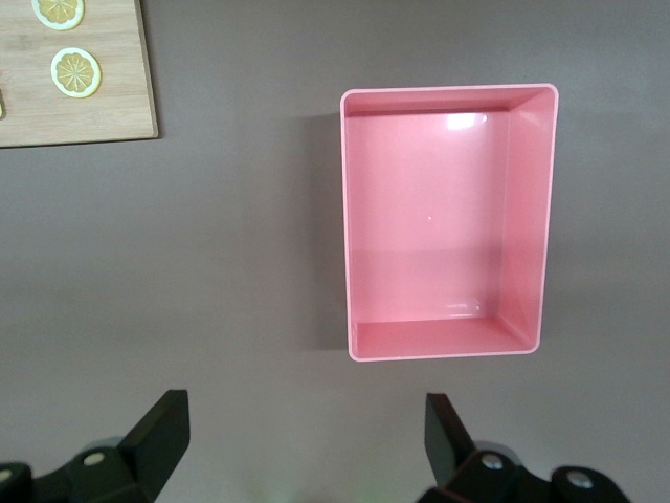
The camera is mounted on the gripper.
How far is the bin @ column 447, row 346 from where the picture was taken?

Close to 20.8 in.

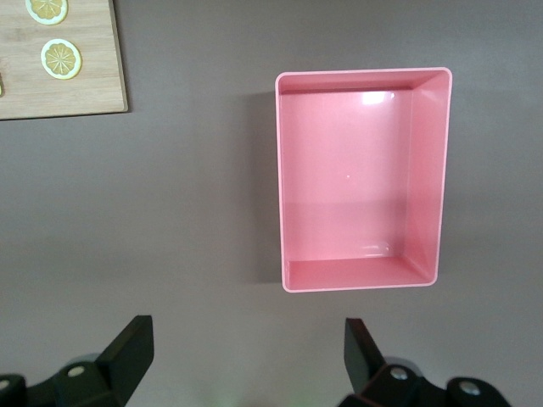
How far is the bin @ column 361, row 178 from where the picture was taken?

Close to 22.5 in.

